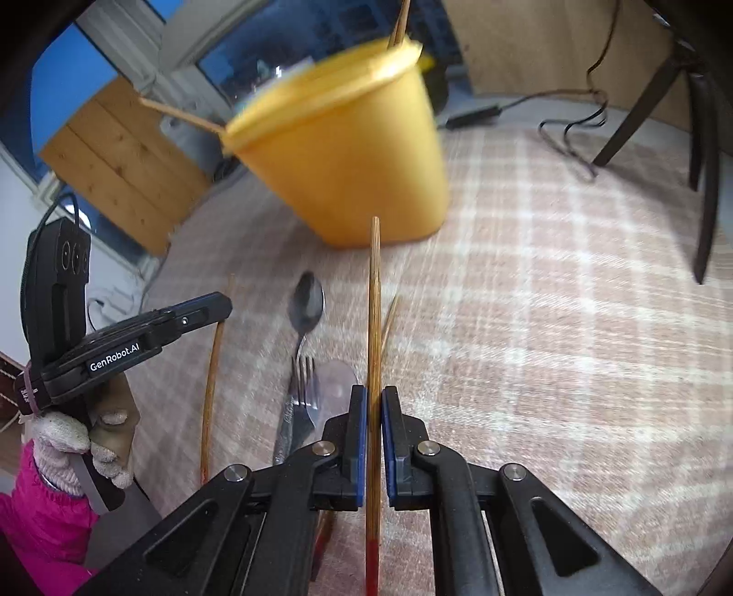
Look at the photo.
- closer to camera (the spot at [589, 445] vs the spot at [593, 264]): The spot at [589, 445].
- the spot at [302, 504] depth from viewpoint: 56 mm.
- extra camera distance the spot at [271, 184] compared to the spot at [315, 162]: 27 mm.
- the spot at [208, 231] distance from lens: 420 mm.
